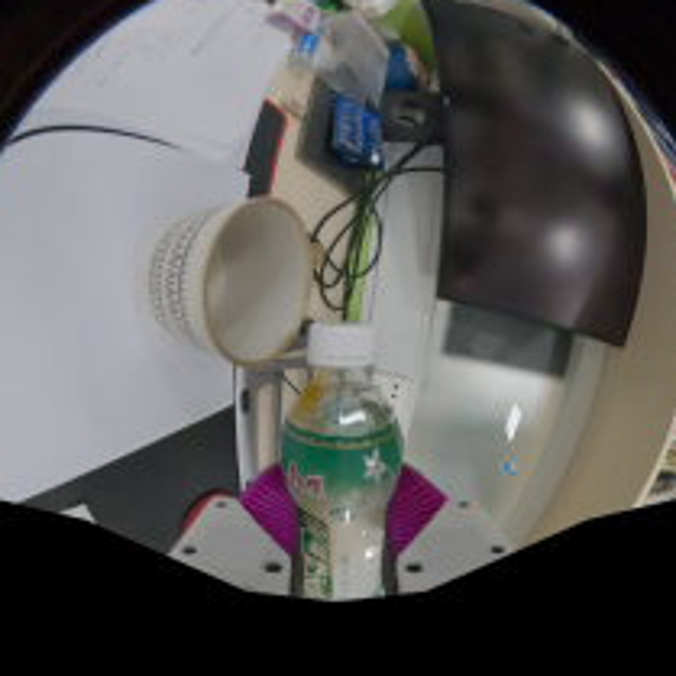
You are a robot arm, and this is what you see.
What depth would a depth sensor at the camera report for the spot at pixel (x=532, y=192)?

Approx. 24.6 cm

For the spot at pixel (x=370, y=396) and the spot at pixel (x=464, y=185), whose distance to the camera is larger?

The spot at pixel (x=464, y=185)

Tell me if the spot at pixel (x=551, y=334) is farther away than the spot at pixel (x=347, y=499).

Yep

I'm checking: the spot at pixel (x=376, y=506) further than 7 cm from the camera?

Yep

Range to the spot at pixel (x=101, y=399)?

Approx. 12.8 cm

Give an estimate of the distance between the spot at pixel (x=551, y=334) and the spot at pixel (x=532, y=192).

Approx. 22.6 cm

